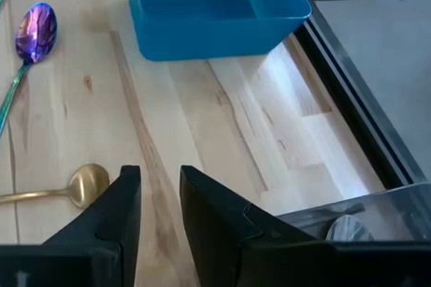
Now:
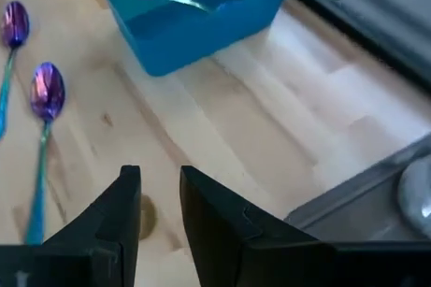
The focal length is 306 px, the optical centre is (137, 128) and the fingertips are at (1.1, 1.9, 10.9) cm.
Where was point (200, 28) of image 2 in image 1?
[205, 30]
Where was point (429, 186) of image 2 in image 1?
[352, 236]
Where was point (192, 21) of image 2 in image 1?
[200, 21]
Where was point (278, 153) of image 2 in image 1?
[236, 170]
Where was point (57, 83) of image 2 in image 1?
[50, 28]
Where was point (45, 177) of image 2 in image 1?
[6, 117]
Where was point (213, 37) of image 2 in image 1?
[214, 44]
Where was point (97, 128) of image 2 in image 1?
[76, 89]
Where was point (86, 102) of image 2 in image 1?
[72, 59]
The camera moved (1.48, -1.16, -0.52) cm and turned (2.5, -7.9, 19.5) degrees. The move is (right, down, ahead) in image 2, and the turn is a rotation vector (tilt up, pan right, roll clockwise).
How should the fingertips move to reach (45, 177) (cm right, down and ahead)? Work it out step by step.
Same point in image 1: (6, 117)
Lens distortion: small
With the camera's turn undone = (6, 117) rotated by (-2.5, 7.9, -19.5) degrees = (58, 166)
Disparity in x = 58 - 45 = 13 px
Pixels from centre = 58 - 137 = -79 px
Depth = (focal length * move right - pixels from centre * move ahead) / disparity = (306 * 1.48 - (-79) * (-0.52)) / 13 = (452.88 - 41.08) / 13 = 411.8 / 13 = 31.7 cm
Right of the camera = (x - centre x) * depth / focal length = (45 - 137) * 31.7 / 306 = -9.5 cm
Down from the camera = (y - centre y) * depth / focal length = (177 - 128) * 31.7 / 306 = 5.1 cm
From the fingertips = (right, down, depth) - fingertips = (-9.5, 5.1, 31.7) - (1.1, 1.9, 10.9) = (-10.6, 3.2, 20.8) cm
Between the fingers? no
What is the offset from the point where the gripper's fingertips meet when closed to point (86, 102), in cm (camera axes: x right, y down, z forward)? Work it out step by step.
Same point in image 1: (72, 59)
Lens distortion: small
With the camera's turn undone = (72, 59) rotated by (-2.5, 7.9, -19.5) degrees = (98, 92)
Disparity in x = 98 - 86 = 12 px
Pixels from centre = 98 - 137 = -39 px
Depth = (focal length * move right - pixels from centre * move ahead) / disparity = (306 * 1.48 - (-39) * (-0.52)) / 12 = (452.88 - 20.28) / 12 = 432.6 / 12 = 36.1 cm
Right of the camera = (x - centre x) * depth / focal length = (86 - 137) * 36.1 / 306 = -6.0 cm
Down from the camera = (y - centre y) * depth / focal length = (102 - 128) * 36.1 / 306 = -3.1 cm
From the fingertips = (right, down, depth) - fingertips = (-6.0, -3.1, 36.1) - (1.1, 1.9, 10.9) = (-7.1, -5.0, 25.2) cm
Between the fingers? no
